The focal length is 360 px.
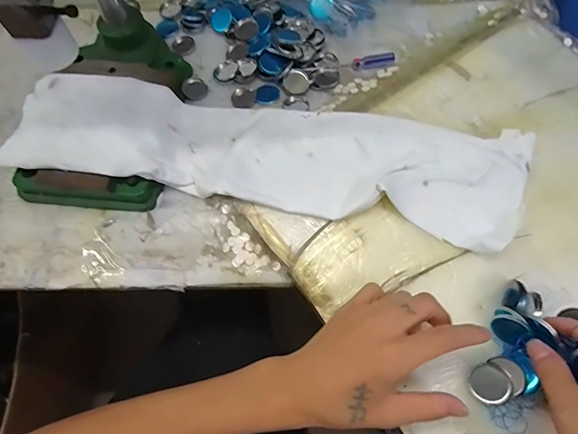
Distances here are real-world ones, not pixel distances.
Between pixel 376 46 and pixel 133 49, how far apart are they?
0.311 m

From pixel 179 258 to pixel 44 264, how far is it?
14.4 centimetres

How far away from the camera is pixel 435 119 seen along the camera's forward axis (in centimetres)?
40.0

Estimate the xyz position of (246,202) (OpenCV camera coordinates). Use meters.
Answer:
(-0.044, -0.015, 0.375)

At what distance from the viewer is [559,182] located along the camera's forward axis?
37.5 centimetres

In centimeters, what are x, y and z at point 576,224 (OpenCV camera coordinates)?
(28.6, 0.7, 36.0)

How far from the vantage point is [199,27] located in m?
0.494

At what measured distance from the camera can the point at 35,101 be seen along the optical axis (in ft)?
1.317

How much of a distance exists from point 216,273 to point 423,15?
1.434ft

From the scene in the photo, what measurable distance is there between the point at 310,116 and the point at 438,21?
238 millimetres

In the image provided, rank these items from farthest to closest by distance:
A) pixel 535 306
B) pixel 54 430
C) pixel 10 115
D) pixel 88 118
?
pixel 10 115, pixel 88 118, pixel 535 306, pixel 54 430

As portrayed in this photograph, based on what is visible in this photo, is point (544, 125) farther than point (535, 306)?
Yes

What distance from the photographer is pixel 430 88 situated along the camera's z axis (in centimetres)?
41.7

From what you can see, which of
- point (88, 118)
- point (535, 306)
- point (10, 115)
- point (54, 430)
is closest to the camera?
point (54, 430)

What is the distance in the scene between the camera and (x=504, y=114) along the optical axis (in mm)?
405

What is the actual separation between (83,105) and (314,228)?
0.281 m

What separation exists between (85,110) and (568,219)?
511 millimetres

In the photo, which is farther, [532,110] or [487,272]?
[532,110]

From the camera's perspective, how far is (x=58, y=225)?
0.397m

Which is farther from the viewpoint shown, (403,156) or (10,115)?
(10,115)

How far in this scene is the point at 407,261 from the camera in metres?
0.349

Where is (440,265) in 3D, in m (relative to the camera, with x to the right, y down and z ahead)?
(0.146, 0.046, 0.348)

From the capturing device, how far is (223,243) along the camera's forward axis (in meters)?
0.376
